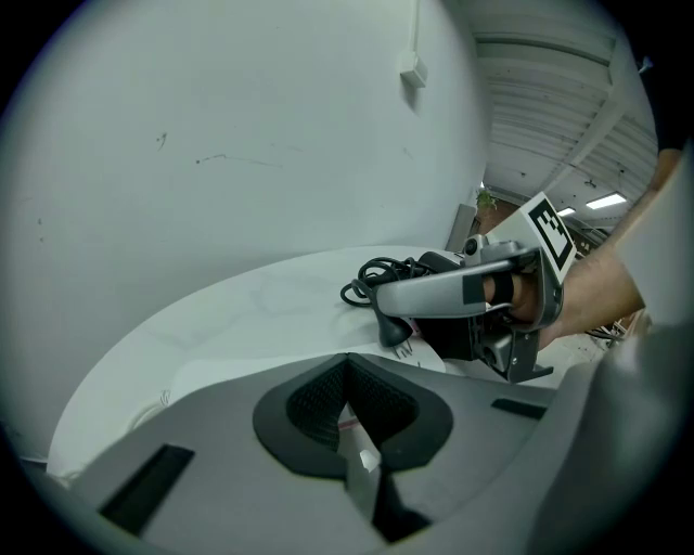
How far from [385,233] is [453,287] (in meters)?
0.478

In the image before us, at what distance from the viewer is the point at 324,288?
25.3cm

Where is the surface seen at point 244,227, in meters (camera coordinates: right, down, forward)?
(-0.175, -0.085, 0.255)

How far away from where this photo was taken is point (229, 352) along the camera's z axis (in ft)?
0.425

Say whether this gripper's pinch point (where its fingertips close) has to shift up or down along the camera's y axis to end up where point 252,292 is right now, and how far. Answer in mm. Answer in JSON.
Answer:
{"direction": "up", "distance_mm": 30}

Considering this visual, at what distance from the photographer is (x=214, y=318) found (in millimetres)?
160

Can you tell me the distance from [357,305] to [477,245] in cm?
16.2

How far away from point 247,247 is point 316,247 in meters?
0.154

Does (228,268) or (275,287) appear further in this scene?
(228,268)

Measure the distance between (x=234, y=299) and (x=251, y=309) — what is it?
33mm

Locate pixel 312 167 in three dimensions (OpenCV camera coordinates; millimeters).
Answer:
(-62, -213, 284)

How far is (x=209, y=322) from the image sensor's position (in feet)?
0.502

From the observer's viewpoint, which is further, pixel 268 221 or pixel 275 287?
pixel 268 221

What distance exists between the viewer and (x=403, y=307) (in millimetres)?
109

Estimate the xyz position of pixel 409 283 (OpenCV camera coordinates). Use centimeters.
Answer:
(4.5, 0.6, 11.0)

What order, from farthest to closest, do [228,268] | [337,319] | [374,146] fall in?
1. [374,146]
2. [228,268]
3. [337,319]

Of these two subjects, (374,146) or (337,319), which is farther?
(374,146)

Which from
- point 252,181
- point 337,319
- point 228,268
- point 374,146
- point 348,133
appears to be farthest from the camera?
point 374,146

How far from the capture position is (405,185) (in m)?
0.502

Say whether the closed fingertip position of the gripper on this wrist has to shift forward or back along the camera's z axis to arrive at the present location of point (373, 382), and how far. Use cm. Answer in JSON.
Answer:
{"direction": "back", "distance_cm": 3.6}

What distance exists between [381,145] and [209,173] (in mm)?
398

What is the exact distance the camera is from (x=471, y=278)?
0.306 feet

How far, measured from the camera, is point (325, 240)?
0.389m

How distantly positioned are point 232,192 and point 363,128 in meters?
0.321

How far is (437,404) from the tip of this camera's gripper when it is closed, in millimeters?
67

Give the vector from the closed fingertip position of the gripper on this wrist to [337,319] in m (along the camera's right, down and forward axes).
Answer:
(-0.016, 0.001, 0.087)

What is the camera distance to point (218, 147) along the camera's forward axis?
0.169 m
